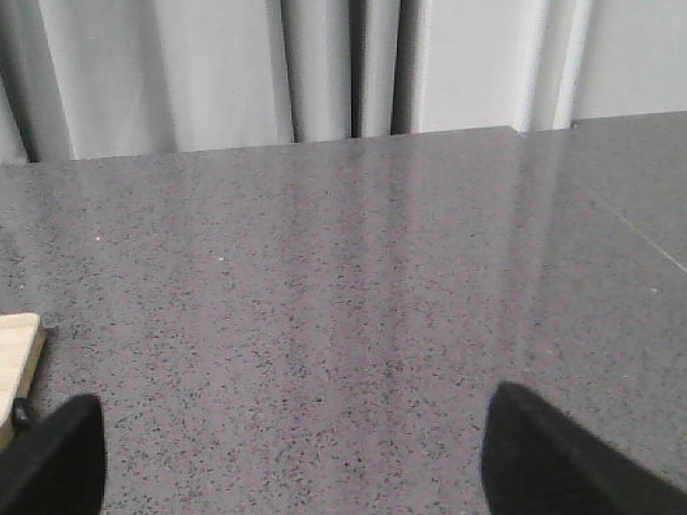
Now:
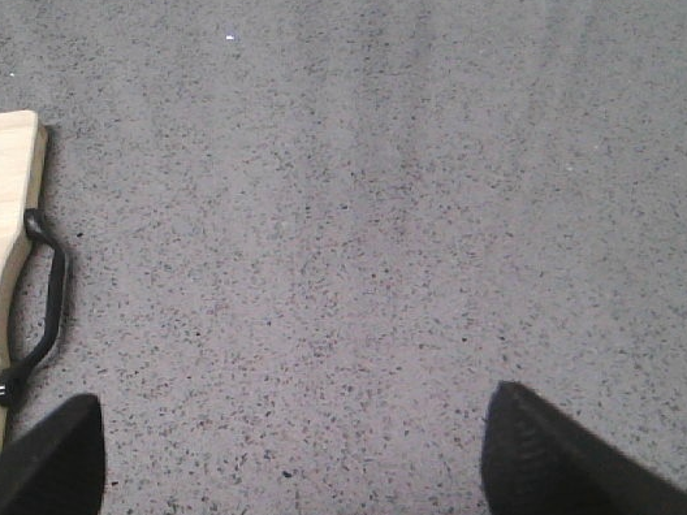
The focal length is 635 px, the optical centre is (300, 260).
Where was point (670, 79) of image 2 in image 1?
[608, 297]
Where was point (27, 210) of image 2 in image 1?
[17, 398]
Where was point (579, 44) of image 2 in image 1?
[525, 269]
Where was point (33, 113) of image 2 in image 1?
[35, 316]
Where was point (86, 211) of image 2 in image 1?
hidden
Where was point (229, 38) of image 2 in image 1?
[220, 259]
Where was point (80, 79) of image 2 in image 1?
[82, 291]
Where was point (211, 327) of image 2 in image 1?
[183, 514]
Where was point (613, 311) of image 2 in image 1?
hidden
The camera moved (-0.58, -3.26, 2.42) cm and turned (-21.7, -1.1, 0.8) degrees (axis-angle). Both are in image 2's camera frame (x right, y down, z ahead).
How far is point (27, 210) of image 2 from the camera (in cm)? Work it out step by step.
In image 1: (17, 398)
Lens distortion: small
With the camera's turn undone = (17, 398) rotated by (21.7, 1.1, -0.8) degrees = (35, 158)
Disparity in y = 158 - 210 = -52 px
Pixels from centre = 158 - 260 = -102 px
Depth = (focal length * move down - pixels from centre * move ahead) / disparity = (635 * (-3.26) - (-102) * 2.42) / (-52) = (-2070.1 - (-246.84)) / (-52) = -1823.26 / (-52) = 35.1 cm
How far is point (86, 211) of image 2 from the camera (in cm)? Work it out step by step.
In image 1: hidden, so can't triangulate
Estimated depth ≈ 36.5 cm
